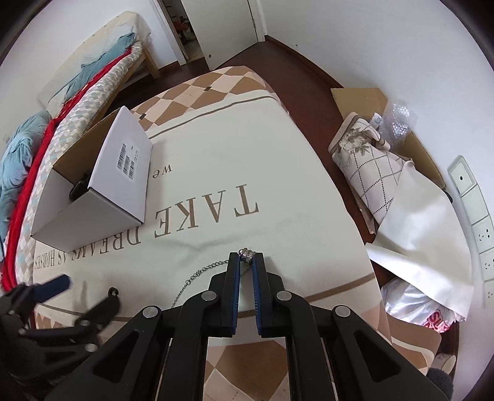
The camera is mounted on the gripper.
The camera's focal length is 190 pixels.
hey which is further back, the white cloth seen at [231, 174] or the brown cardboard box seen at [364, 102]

brown cardboard box

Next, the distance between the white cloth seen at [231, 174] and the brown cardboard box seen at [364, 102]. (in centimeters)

60.3

